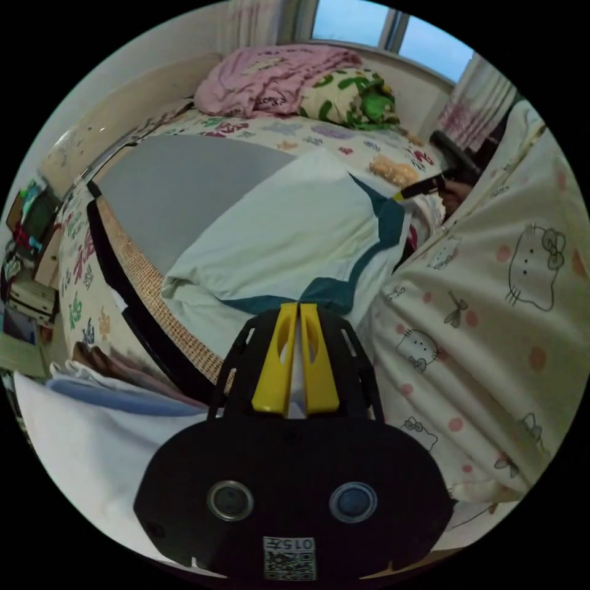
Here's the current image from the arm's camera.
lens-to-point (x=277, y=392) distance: 6.4 centimetres
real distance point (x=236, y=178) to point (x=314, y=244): 25.0 centimetres
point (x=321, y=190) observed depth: 31.8 centimetres
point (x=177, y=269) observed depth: 24.2 centimetres
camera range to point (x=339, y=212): 30.0 centimetres
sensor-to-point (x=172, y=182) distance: 31.1 centimetres
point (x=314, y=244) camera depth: 27.5 centimetres
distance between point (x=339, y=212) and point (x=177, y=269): 31.0 centimetres
